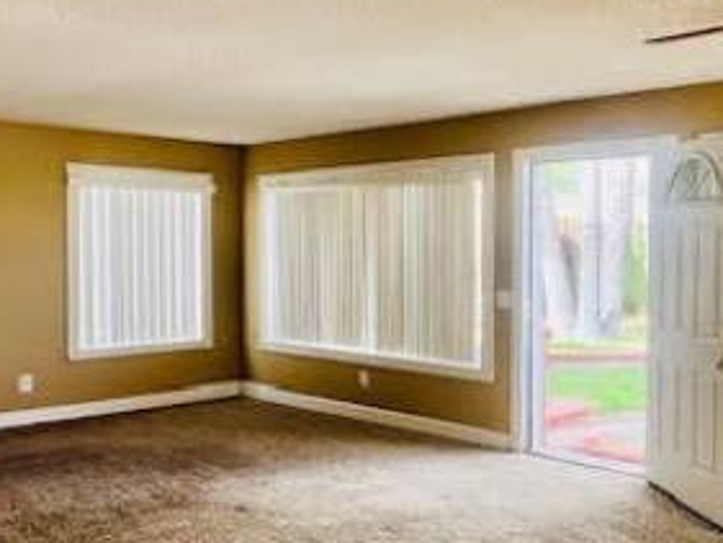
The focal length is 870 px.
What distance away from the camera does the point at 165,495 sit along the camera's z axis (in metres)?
5.09

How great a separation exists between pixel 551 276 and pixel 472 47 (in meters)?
7.86

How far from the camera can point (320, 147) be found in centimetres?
745

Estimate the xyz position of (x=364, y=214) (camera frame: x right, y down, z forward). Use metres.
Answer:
(0.09, -0.44, 7.03)

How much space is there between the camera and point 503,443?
19.1ft

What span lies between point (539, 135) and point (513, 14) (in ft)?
7.45

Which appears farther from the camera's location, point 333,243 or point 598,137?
point 333,243

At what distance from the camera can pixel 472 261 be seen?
611 cm

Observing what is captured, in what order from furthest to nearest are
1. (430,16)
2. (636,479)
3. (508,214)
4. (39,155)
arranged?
(39,155) > (508,214) > (636,479) > (430,16)

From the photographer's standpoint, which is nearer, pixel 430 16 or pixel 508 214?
pixel 430 16

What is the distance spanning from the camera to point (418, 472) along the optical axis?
5315 mm

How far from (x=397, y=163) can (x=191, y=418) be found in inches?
100

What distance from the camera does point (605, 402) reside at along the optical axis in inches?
312

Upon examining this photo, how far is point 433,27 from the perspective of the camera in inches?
145

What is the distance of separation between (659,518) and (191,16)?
3.12m

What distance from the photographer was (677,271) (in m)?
4.35

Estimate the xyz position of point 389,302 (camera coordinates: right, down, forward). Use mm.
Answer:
(277, 242, 6813)

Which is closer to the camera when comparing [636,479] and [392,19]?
[392,19]

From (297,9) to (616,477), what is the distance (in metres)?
3.15

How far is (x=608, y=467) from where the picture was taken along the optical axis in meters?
5.15

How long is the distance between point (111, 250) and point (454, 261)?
2.90 metres

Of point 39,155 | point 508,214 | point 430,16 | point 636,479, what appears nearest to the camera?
point 430,16

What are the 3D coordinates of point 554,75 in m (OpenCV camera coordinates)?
(1.06, -1.06, 4.59)
